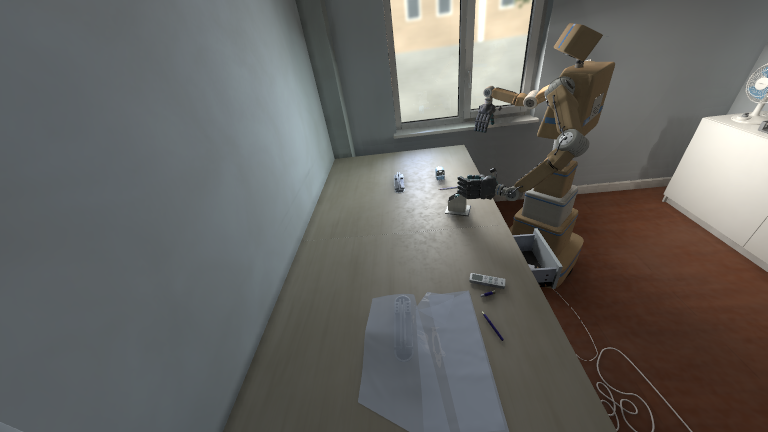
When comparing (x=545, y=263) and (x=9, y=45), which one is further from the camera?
(x=545, y=263)

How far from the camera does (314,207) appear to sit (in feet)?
6.58

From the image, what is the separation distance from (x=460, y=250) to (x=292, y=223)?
942 mm

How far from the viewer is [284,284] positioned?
143.0 cm

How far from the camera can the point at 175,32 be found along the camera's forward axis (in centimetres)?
88.2

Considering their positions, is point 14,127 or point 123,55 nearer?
point 14,127

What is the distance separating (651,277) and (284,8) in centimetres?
311.9

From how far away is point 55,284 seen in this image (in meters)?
0.54

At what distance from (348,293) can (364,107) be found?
5.937ft

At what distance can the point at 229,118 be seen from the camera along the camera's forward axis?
1.12 meters

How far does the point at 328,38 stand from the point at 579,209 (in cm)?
273.8

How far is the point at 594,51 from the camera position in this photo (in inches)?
88.20

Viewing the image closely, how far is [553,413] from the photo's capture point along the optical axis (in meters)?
0.85

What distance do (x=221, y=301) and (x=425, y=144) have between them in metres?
2.23

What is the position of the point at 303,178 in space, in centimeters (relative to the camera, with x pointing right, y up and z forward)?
(-52.6, 24.5, 184.4)

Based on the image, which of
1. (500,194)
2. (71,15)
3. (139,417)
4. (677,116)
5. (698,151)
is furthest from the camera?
(677,116)

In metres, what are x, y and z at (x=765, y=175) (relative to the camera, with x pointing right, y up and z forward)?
(2.556, 0.271, 1.892)

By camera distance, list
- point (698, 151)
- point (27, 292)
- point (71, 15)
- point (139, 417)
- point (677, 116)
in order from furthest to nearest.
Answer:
point (677, 116), point (698, 151), point (139, 417), point (71, 15), point (27, 292)

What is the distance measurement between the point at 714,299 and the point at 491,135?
192.1 centimetres

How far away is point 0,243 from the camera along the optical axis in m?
0.47

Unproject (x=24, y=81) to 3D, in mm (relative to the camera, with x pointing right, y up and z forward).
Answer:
(-659, 246, 517)

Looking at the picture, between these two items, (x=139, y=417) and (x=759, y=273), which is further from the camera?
(x=759, y=273)

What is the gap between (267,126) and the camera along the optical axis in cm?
142.1
